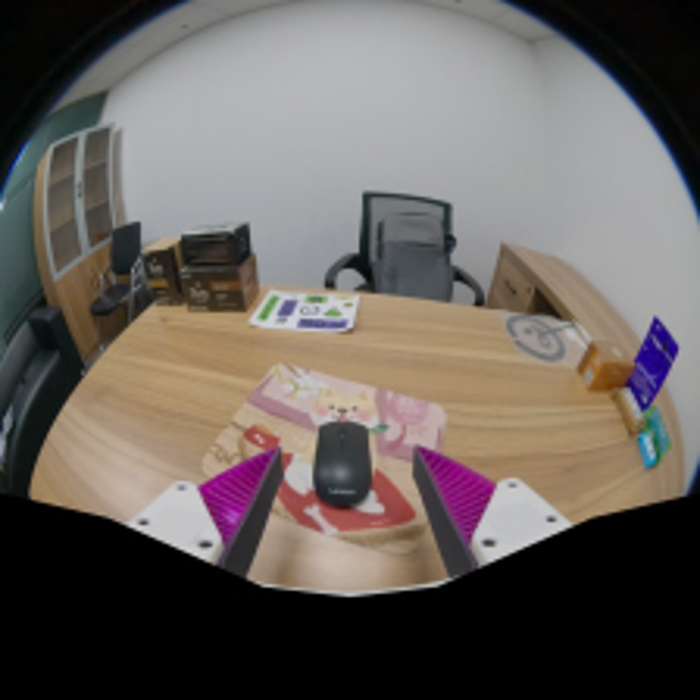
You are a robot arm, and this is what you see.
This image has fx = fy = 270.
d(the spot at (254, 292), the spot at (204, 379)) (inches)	10.0
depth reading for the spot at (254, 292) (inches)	22.2
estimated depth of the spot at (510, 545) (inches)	2.2
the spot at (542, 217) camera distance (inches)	50.5
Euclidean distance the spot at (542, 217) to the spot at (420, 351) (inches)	64.7
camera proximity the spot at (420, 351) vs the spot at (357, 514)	spot at (357, 514)
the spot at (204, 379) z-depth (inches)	14.9
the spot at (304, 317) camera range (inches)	20.6
